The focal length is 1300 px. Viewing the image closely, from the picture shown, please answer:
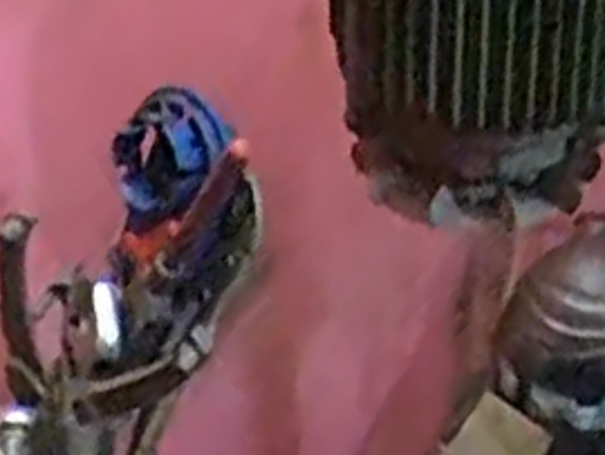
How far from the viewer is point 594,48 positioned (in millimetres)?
702

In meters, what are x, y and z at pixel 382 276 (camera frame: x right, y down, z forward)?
(0.103, 0.064, 1.685)

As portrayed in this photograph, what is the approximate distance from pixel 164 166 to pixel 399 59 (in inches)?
5.60

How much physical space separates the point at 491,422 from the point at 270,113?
0.459m

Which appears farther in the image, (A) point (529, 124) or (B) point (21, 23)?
(B) point (21, 23)

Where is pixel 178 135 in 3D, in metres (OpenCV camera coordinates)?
(-0.067, -0.050, 0.709)

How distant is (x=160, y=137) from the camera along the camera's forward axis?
0.719 meters

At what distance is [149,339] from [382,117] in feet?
0.598

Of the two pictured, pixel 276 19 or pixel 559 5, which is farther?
pixel 276 19

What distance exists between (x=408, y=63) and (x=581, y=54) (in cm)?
9.5

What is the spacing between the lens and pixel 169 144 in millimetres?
716

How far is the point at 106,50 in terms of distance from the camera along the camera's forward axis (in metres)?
0.951

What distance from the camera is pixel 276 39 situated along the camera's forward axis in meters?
1.369

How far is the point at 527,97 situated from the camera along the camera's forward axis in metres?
0.695

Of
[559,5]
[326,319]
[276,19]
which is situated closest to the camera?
[559,5]

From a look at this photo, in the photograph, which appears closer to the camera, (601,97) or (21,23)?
(601,97)

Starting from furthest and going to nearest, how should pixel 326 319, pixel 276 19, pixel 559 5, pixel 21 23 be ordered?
pixel 326 319
pixel 276 19
pixel 21 23
pixel 559 5

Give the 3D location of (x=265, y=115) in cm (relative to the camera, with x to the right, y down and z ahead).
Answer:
(-4.1, -12.5, 145.4)

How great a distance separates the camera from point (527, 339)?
198.2 centimetres

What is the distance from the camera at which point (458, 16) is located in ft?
2.205

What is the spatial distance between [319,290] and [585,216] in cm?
41.5

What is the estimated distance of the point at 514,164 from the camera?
720 millimetres

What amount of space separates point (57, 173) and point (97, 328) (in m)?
0.214
